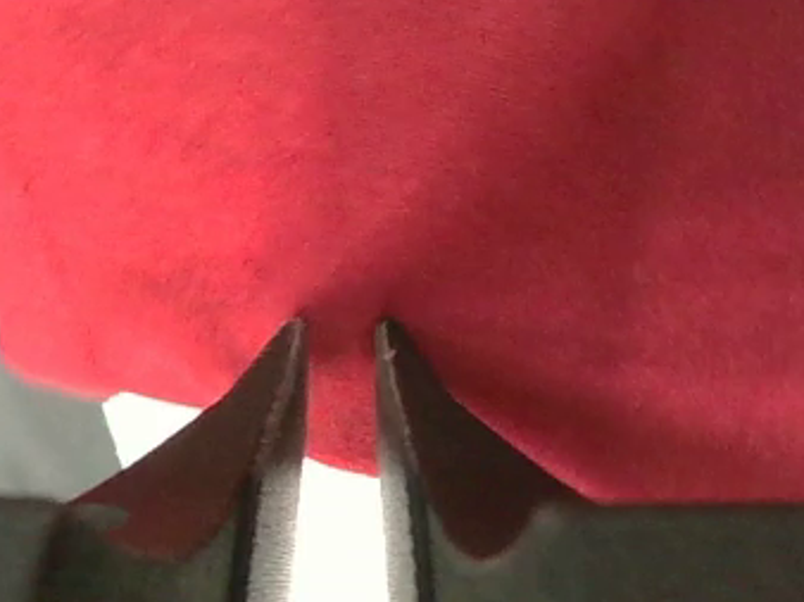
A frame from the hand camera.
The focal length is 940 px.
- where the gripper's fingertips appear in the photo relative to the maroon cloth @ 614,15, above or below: below
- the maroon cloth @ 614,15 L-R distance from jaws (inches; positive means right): 1.3
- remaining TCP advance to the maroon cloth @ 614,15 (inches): 0.2
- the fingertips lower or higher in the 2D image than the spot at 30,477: higher
